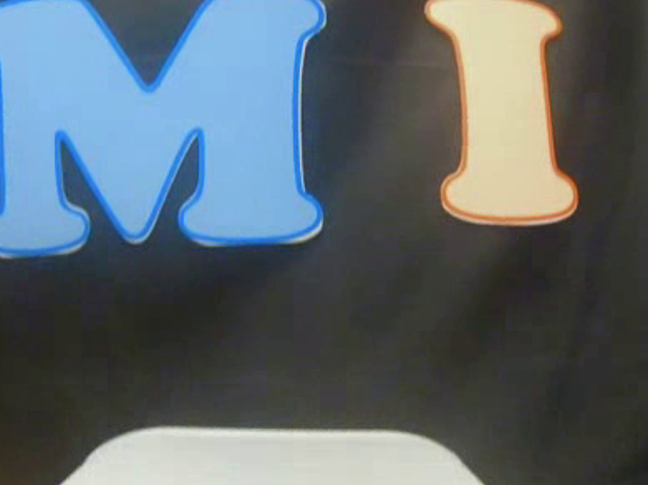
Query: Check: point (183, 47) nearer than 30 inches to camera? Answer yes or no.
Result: yes
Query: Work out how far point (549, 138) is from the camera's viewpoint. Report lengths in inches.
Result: Roughly 20 inches from the viewpoint.
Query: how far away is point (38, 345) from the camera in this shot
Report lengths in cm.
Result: It's about 48 centimetres away.
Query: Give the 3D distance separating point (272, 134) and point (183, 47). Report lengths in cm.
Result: 13 centimetres or so.
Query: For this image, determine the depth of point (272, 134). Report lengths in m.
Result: 0.48 metres.
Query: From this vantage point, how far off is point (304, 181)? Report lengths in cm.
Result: Close to 49 centimetres.
